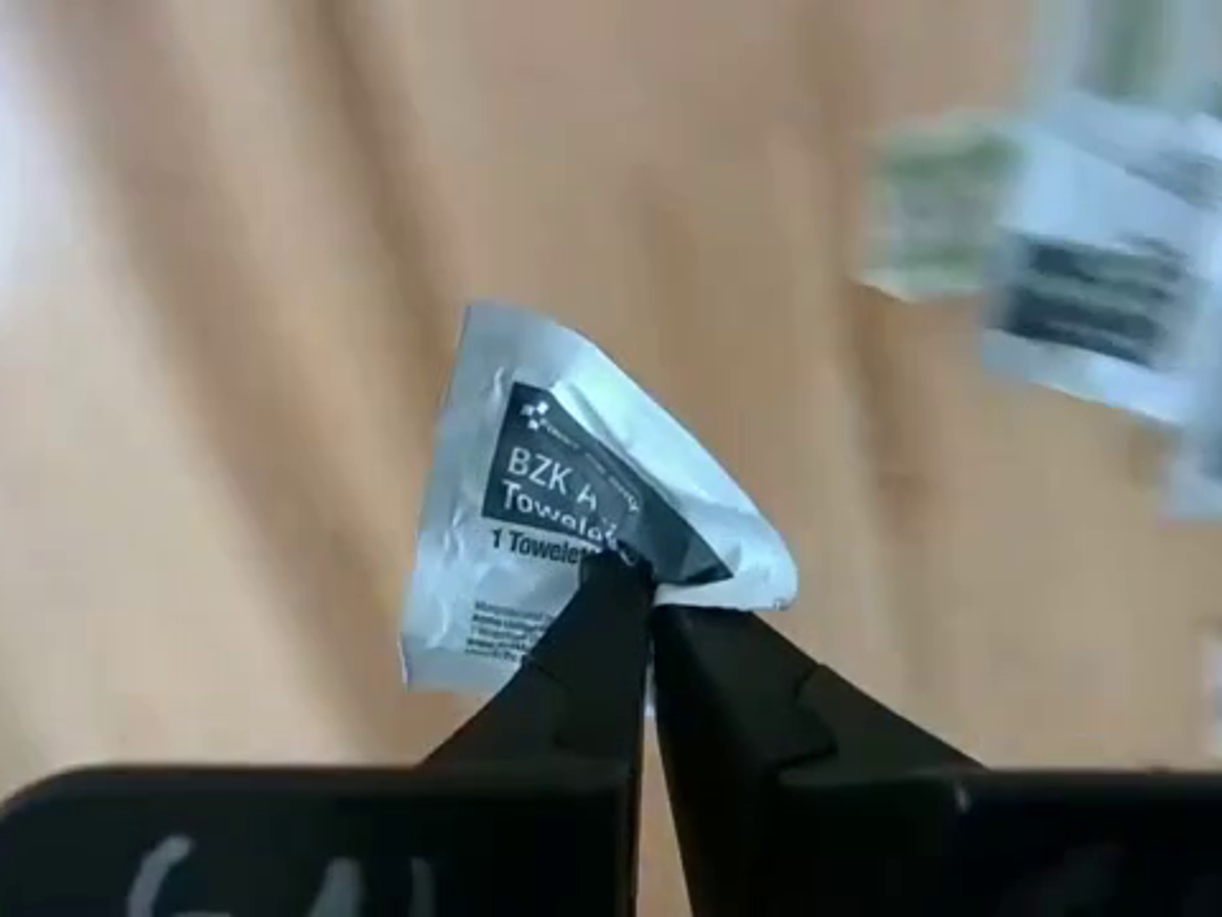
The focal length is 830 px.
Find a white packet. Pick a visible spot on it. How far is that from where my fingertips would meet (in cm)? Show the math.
Where the fingertips would meet: at (656, 610), depth ≈ 11.0 cm
White packet: at (1154, 194), depth ≈ 15.3 cm
Ahead = object depth - fingertip depth = 15.3 - 11.0 = 4.3 cm
Right of the fingertips ≈ 9.8 cm
Down from the fingertips ≈ -7.0 cm
Straight-line distance = √(ahead² + right² + down²) = √(4.3² + 9.8² + (-7.0)²) = 12.8 cm
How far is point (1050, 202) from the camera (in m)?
0.16
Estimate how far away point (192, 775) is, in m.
0.04
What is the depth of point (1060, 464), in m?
0.18
